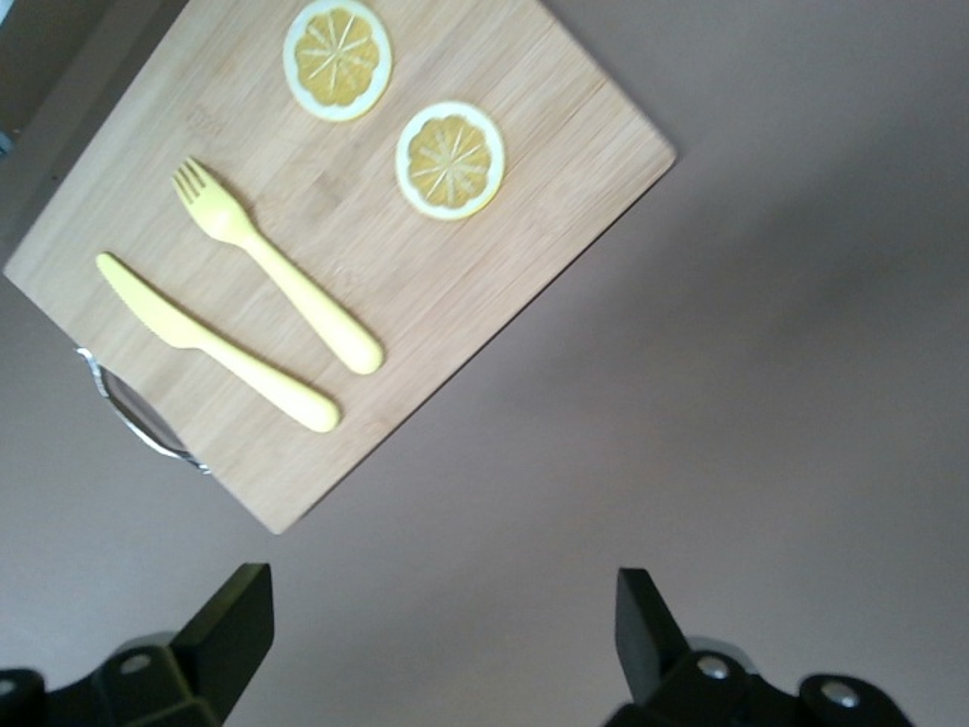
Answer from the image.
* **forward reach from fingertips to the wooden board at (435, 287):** 17 cm
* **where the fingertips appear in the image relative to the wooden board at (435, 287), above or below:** below
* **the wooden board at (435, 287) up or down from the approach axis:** up
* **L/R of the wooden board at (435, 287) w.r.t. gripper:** left
